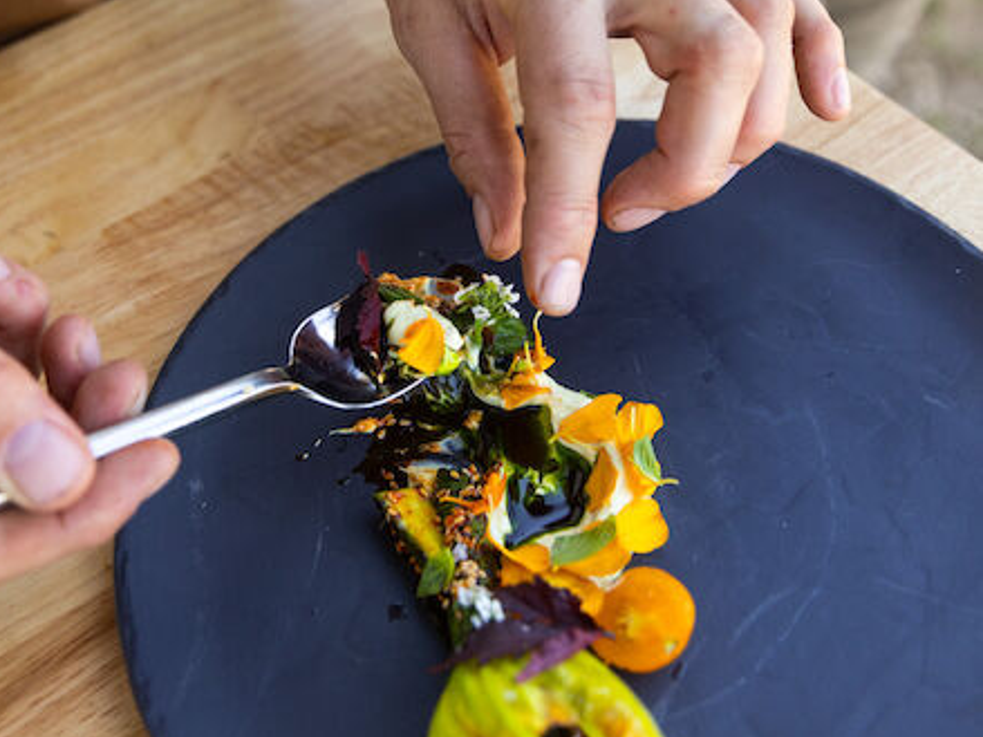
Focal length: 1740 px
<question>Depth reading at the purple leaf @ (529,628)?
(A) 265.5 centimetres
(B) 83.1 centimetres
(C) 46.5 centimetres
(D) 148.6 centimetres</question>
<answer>(C)</answer>
